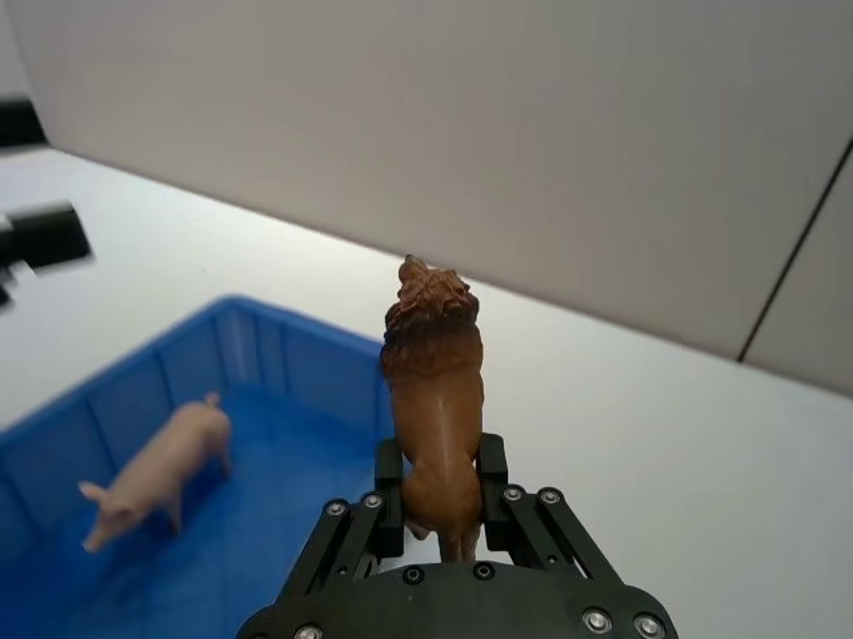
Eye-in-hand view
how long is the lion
around 8.0cm
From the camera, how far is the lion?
around 16.3cm
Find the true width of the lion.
around 2.8cm
